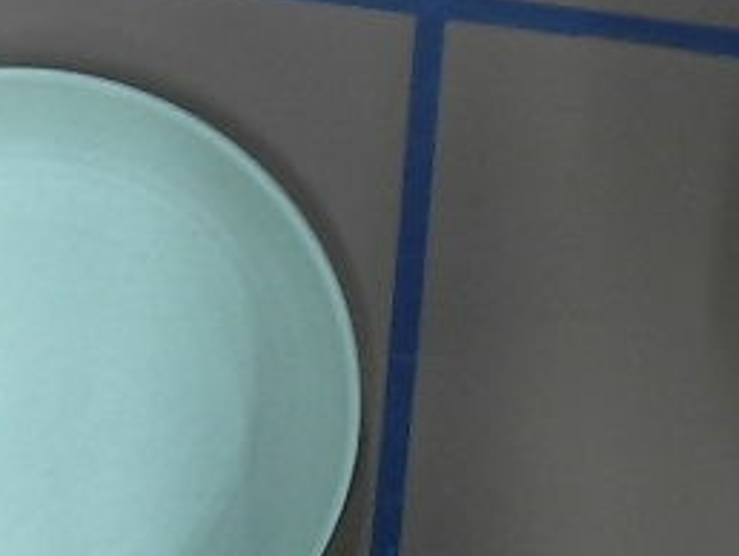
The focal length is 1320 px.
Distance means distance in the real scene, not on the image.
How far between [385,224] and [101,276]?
93mm

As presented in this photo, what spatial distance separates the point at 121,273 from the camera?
42.6 cm

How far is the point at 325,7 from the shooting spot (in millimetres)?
436

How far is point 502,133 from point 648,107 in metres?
0.05

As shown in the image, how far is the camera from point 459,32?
0.44 m

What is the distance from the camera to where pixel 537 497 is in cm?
44.5

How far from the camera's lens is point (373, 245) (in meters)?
0.44

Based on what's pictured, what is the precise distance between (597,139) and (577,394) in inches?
3.42

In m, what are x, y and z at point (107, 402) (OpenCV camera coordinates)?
(-0.083, 0.040, 0.427)

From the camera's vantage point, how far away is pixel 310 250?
1.347ft

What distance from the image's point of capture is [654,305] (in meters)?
0.45

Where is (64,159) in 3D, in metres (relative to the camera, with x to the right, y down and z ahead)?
(-0.096, -0.037, 0.421)

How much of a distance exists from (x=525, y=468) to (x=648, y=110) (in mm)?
129

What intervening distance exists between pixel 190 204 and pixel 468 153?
9.3 cm

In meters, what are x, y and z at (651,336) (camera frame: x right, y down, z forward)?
(0.096, 0.020, 0.449)

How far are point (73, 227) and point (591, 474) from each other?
0.621 ft

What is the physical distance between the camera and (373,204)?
1.438 feet

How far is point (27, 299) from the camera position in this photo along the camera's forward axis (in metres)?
0.42
